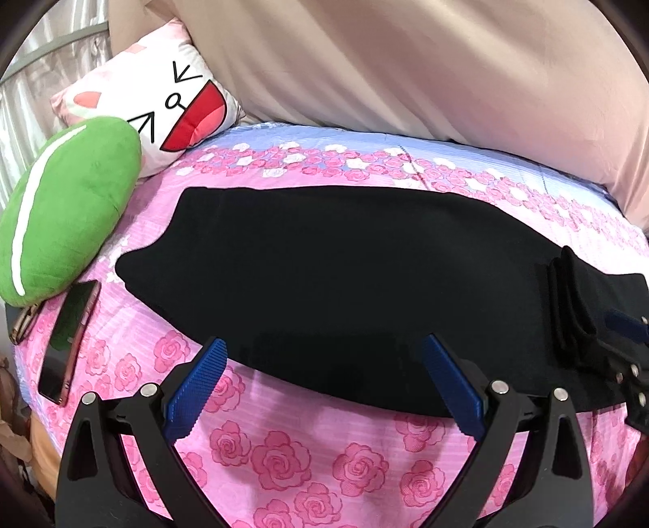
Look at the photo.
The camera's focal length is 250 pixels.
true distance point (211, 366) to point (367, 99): 466 millimetres
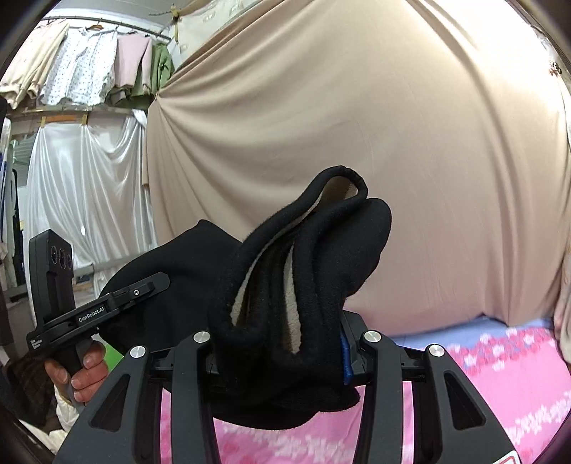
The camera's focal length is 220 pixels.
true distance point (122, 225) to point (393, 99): 1050 millimetres
